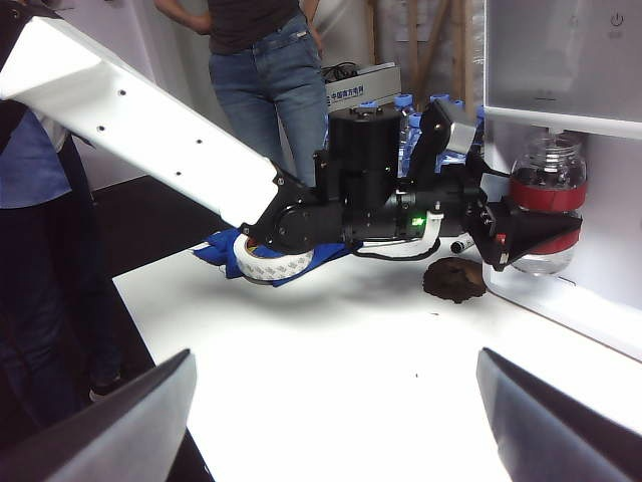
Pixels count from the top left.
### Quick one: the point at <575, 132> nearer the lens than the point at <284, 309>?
yes

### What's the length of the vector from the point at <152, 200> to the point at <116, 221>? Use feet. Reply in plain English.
The vector from the point at <152, 200> to the point at <116, 221> has a length of 1 foot.

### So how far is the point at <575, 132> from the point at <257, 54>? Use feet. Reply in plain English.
Going straight from the point at <575, 132> to the point at <257, 54> covers 4 feet.

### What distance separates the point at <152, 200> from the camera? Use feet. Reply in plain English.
The point at <152, 200> sits 10 feet from the camera.

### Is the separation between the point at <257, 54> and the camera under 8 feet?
yes

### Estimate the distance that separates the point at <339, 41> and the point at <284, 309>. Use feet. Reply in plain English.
Measured point to point, the point at <339, 41> and the point at <284, 309> are 7 feet apart.

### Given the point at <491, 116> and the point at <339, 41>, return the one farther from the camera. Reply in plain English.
Of the pair the point at <491, 116> and the point at <339, 41>, the one farther out is the point at <339, 41>.

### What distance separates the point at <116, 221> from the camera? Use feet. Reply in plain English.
From the look of it, the point at <116, 221> is 9 feet from the camera.

